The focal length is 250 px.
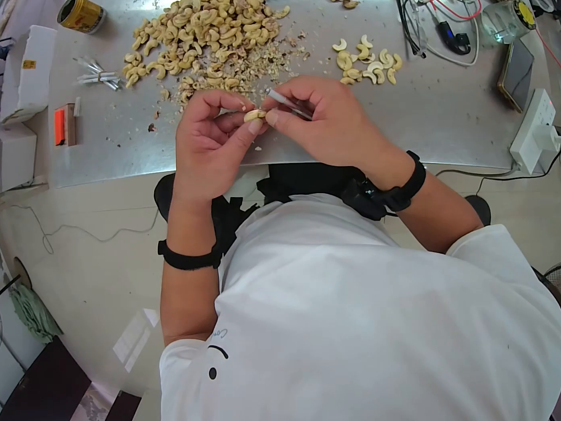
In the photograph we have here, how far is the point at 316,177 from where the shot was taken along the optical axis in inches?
17.55

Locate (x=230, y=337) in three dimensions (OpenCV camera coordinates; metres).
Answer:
(-0.051, 0.126, 0.219)

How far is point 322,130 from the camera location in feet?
0.745

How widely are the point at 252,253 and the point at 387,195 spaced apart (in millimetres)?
183

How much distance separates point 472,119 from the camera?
30.1cm

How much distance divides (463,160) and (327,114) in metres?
0.286

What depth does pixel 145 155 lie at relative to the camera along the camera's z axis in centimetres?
35.6

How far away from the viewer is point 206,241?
31.3 cm

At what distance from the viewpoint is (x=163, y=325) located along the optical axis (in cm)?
31.3

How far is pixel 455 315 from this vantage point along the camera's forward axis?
146 millimetres

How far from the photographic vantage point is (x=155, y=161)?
36.1 centimetres

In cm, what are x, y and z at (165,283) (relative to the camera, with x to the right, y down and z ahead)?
(-16.3, 10.2, 31.0)

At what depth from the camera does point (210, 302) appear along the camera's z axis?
0.310 m

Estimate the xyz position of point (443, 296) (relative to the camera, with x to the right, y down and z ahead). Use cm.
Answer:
(13.8, 7.4, 16.7)

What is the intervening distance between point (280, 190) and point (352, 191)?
0.166 meters
